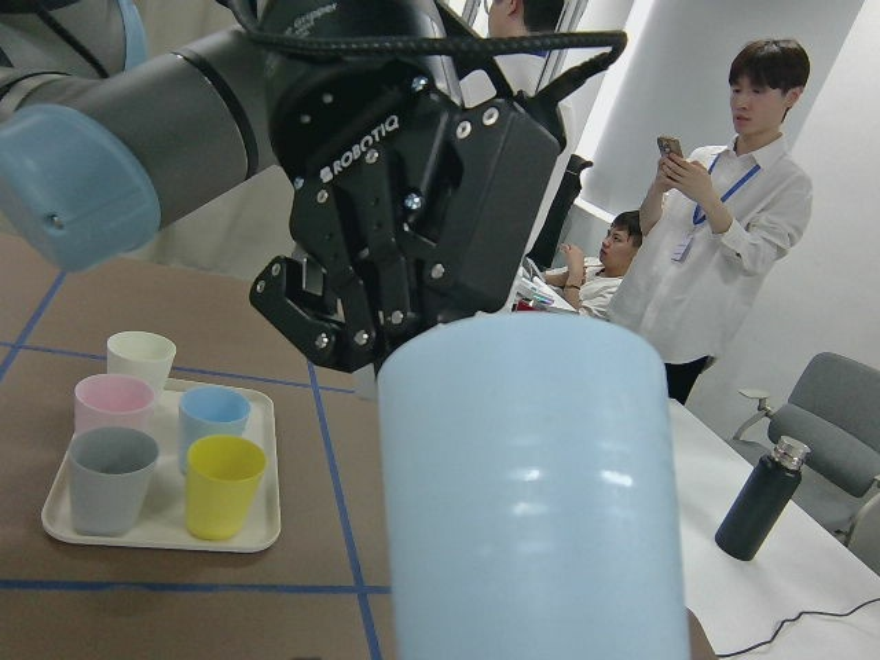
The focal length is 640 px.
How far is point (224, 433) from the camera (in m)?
0.685
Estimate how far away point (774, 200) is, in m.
1.711
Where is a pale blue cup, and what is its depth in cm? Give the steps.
Pixel: (212, 409)
Edge pixels: (180, 429), (243, 430)
Size in pixels = √((243 − 180)² + (430 − 429)²) = 63 px
True size ≈ 6.5 cm
Distance from the camera = focal length × true size ÷ size in pixels = 640 × 6.5 ÷ 63 = 66.0 cm
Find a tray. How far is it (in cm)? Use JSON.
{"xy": [160, 528], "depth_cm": 62.7}
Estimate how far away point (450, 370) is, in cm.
14.2
